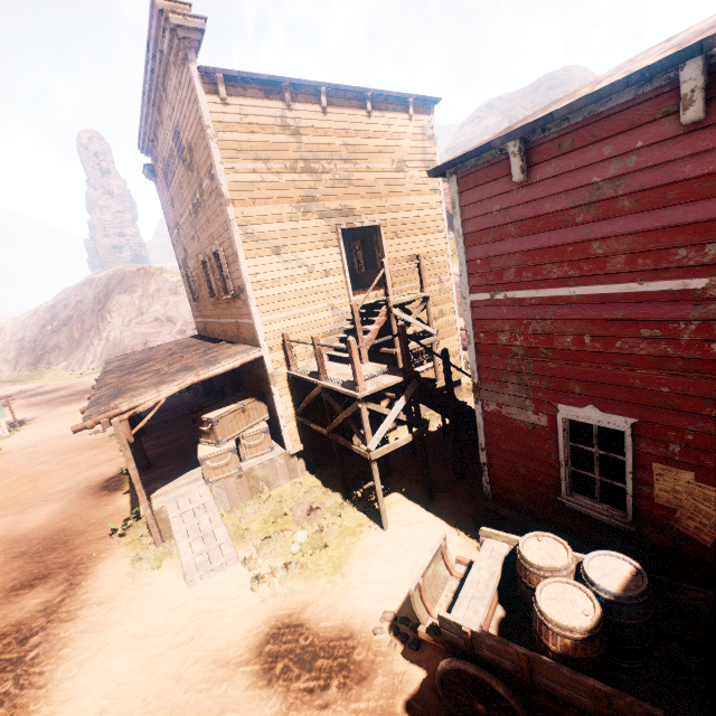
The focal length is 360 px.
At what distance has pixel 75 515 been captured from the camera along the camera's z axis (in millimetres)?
11406

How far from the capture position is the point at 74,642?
684cm

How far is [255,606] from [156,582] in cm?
278

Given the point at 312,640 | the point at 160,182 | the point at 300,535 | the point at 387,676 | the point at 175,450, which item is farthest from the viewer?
the point at 160,182

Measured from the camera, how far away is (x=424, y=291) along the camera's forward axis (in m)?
10.7

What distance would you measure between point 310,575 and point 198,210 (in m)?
11.1

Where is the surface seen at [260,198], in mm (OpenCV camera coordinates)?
(-2666, -4342, 9750)

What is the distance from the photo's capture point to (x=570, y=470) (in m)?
5.55

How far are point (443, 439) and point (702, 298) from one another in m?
8.83

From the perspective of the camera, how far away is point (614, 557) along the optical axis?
4.25m

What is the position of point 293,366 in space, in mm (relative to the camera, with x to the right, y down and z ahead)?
(-1868, 244, 10398)

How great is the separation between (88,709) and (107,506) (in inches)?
281

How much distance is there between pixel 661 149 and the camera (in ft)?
12.0

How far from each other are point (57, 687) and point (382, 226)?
12916 mm

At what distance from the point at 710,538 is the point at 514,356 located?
3.13m

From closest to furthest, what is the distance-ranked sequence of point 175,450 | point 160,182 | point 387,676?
point 387,676, point 175,450, point 160,182

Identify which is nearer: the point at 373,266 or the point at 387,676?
the point at 387,676

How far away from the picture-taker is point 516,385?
19.3 ft

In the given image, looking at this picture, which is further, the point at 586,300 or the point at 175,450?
the point at 175,450

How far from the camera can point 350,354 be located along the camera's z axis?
7301 millimetres

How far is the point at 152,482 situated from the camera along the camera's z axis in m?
10.5

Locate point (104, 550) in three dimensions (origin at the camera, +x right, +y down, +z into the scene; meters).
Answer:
(-6.64, 5.06, 9.38)

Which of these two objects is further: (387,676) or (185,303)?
(185,303)
